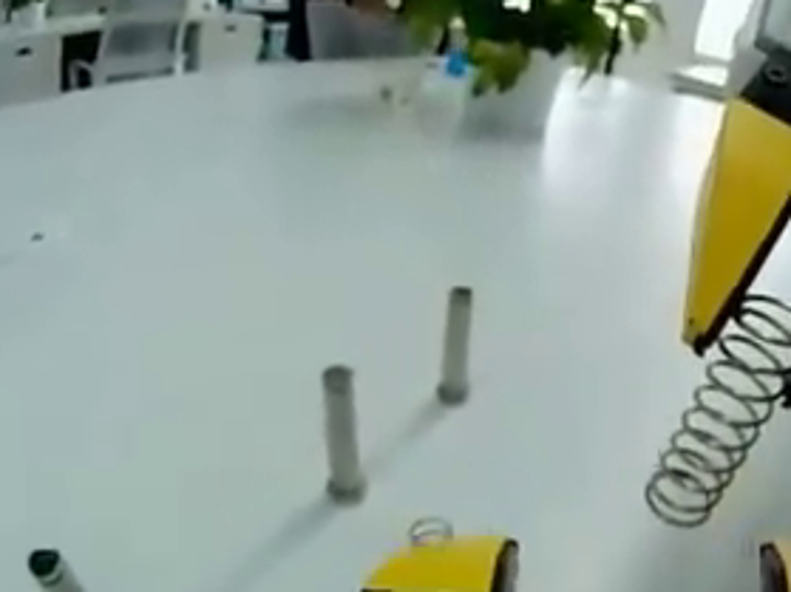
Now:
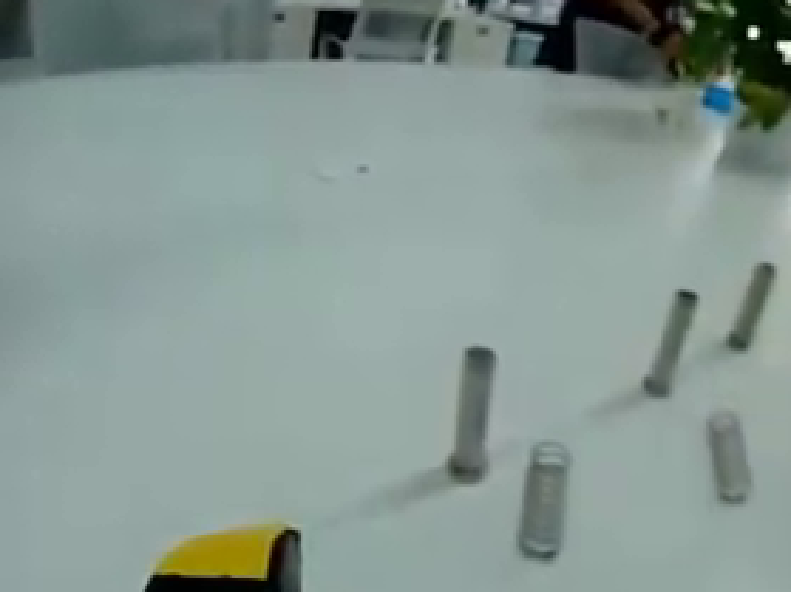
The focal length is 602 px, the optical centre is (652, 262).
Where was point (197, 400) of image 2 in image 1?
out of view
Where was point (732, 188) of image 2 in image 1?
[467, 165]
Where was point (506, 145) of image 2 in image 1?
[207, 165]
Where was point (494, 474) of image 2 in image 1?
out of view
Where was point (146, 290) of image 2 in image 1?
out of view
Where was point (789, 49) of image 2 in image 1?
out of view
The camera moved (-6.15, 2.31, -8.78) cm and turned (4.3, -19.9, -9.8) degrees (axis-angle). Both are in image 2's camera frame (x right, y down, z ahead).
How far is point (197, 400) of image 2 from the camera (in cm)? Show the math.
In image 1: out of view, so can't triangulate
Estimated depth ≈ 20.1 cm
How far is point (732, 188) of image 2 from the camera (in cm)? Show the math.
In image 1: (467, 165)
Lens distortion: too large to triangulate
Estimated depth ≈ 75.8 cm
